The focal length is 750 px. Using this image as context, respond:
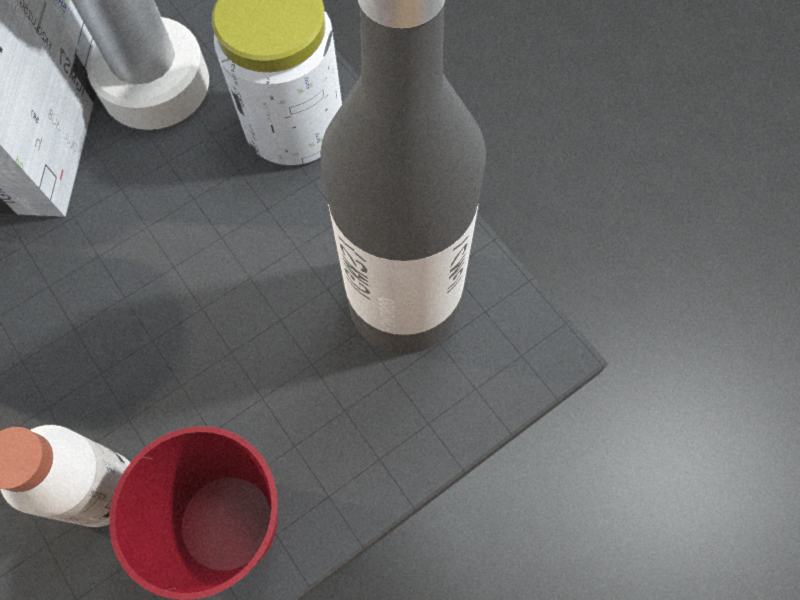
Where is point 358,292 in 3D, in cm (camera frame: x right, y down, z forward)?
(-2.4, -0.4, 42.8)

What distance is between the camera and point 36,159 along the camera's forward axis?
0.498m

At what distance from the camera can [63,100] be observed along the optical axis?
0.531 metres

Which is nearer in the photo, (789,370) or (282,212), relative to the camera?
(282,212)

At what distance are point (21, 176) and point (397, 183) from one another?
1.003 ft

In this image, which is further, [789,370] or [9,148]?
[789,370]

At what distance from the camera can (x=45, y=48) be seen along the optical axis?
1.649 feet

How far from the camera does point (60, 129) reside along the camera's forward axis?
528mm

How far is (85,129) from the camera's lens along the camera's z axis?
56.7 centimetres

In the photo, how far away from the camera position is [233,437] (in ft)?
1.318

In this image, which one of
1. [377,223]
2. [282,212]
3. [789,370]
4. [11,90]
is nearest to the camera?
[377,223]

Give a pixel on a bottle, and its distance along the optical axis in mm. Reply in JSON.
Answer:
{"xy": [59, 474], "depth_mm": 382}

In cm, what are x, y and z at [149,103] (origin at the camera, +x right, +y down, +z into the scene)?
(-18.0, -14.1, 53.9)

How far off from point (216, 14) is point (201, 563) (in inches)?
13.11

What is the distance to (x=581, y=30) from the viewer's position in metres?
1.640

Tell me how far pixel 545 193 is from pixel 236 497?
1148 mm

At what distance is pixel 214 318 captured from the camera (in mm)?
513

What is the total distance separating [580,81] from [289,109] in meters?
1.239
